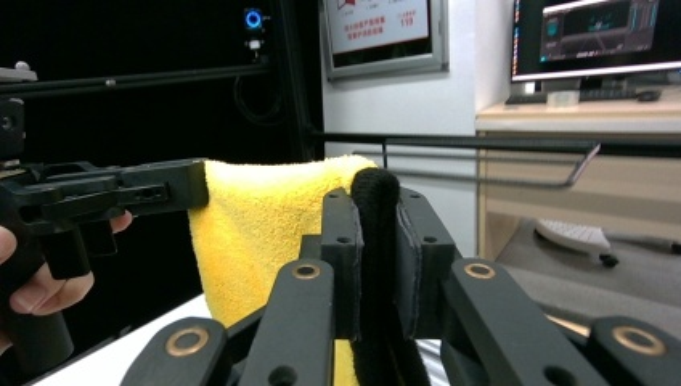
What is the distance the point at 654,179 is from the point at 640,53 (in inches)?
21.35

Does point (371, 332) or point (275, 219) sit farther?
point (275, 219)

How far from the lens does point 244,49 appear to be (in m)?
1.510

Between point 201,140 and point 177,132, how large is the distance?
0.106m

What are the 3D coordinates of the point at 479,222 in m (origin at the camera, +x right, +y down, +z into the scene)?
(0.608, 0.131, 1.517)

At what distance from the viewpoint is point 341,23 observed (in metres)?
1.619

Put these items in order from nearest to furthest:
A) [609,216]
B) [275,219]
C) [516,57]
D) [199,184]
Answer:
[275,219] → [199,184] → [609,216] → [516,57]

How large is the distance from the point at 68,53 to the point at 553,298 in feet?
6.339

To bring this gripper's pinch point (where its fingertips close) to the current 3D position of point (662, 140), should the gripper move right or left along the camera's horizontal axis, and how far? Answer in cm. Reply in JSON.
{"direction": "right", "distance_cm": 75.8}

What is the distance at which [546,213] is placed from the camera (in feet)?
4.479

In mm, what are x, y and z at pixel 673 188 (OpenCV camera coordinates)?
(1058, -11, 1100)

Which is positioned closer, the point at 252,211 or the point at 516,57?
the point at 252,211

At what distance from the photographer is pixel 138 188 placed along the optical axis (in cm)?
17.6

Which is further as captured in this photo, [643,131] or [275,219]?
[643,131]

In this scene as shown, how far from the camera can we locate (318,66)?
1538 mm

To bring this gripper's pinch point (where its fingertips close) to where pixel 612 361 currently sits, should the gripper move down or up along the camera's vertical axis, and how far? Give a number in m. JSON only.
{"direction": "down", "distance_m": 0.017}

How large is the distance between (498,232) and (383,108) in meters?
0.829

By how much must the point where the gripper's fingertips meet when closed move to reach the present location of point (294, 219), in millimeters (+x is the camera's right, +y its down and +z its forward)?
(-25, 3, 13)

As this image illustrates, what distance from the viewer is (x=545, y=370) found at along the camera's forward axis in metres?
0.046

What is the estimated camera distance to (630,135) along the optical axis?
1.080m

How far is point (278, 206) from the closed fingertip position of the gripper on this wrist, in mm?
36

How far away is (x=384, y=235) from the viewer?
0.303 ft

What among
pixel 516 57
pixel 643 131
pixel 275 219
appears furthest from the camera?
pixel 516 57

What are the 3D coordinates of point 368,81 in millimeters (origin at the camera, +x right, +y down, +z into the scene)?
(136, -527, 1653)

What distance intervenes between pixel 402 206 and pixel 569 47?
1.783 m

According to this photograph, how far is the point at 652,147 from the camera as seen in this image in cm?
82.4

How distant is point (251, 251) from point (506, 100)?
1.638 meters
